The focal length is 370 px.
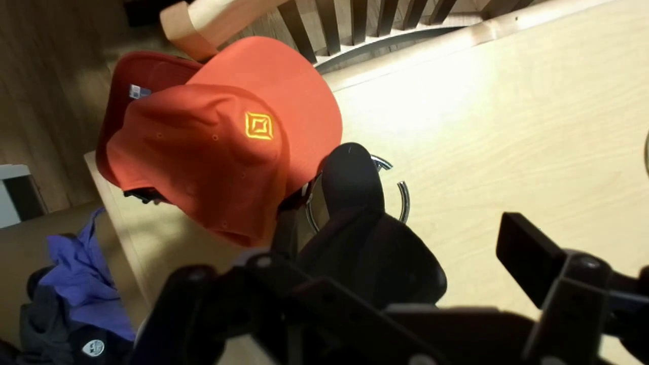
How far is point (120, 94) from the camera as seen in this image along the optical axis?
45.0 cm

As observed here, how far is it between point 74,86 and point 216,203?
1196 millimetres

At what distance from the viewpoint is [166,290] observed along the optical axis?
0.330 ft

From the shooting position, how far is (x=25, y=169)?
1.29 m

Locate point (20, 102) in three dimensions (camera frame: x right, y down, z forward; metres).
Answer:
(-1.043, -0.273, 1.267)

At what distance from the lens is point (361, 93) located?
457 millimetres

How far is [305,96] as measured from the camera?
0.41 m

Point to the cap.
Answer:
(375, 248)

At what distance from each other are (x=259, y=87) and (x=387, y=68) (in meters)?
0.16

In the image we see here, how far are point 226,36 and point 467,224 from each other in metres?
0.36

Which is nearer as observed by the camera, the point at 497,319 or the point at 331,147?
the point at 497,319

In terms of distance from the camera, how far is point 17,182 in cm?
125.1

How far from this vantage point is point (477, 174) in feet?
1.52

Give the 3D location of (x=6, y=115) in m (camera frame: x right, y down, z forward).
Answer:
(-1.097, -0.231, 1.275)

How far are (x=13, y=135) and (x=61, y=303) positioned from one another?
2.892ft

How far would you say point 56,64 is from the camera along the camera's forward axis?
1.24m

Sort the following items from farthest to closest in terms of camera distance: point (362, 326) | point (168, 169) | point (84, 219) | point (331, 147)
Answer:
point (84, 219), point (331, 147), point (168, 169), point (362, 326)

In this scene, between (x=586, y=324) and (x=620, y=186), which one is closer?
(x=586, y=324)
